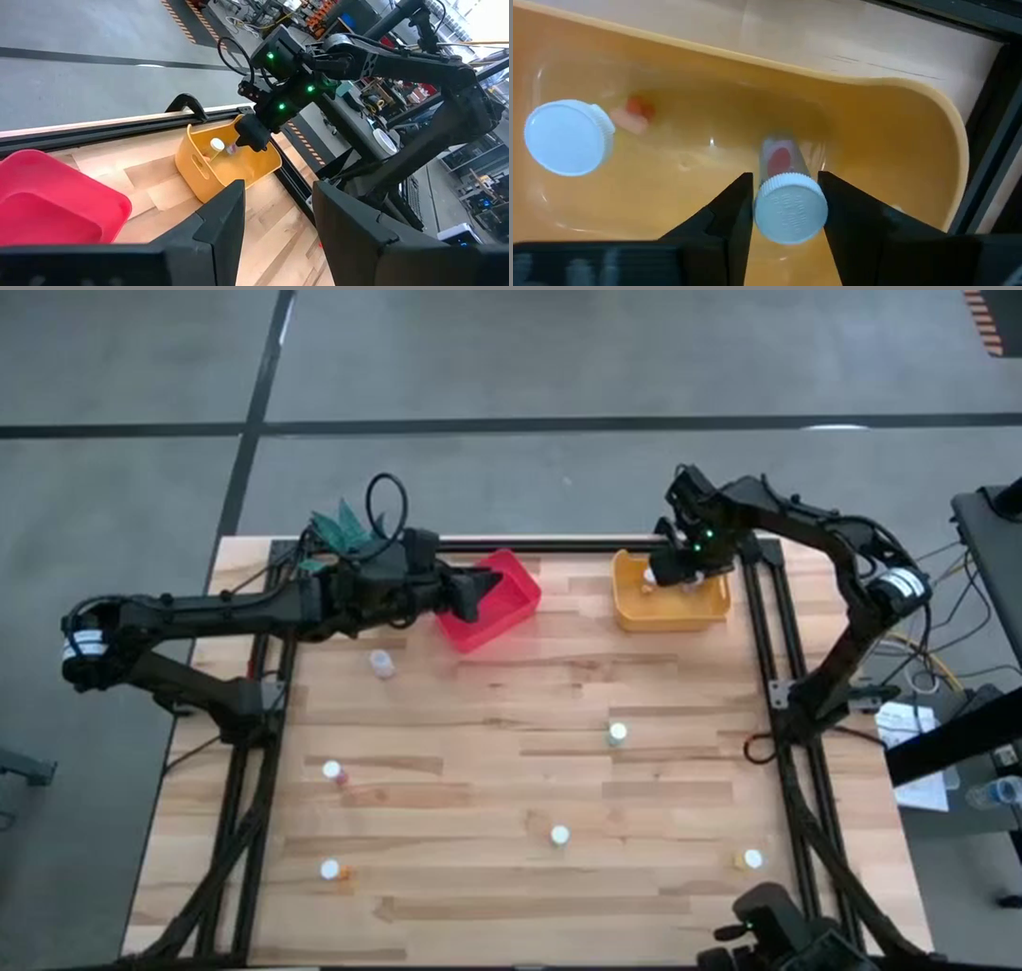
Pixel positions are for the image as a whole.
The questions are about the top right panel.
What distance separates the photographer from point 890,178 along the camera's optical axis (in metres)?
0.109

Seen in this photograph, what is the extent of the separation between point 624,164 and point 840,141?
0.130m

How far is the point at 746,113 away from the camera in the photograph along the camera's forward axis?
0.491ft

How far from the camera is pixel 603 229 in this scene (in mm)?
166

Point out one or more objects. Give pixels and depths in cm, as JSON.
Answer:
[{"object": "medicine bottle", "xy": [786, 198], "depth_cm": 9.0}]

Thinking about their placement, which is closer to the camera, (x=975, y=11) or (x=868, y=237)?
(x=868, y=237)

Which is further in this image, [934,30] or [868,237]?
[934,30]

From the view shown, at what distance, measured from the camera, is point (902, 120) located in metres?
0.094

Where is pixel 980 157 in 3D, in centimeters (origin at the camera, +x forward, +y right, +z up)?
(14.6, 12.2, -0.8)

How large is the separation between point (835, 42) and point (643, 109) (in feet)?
0.363

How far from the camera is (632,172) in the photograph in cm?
15.8

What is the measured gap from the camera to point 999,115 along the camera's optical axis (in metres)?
0.142

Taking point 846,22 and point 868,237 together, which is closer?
point 868,237

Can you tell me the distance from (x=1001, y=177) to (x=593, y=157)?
0.204m

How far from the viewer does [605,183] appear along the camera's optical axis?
15.9 cm

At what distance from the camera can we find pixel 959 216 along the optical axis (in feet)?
0.507

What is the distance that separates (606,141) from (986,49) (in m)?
0.200

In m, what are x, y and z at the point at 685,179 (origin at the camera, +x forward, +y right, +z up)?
(0.160, -0.050, -0.023)
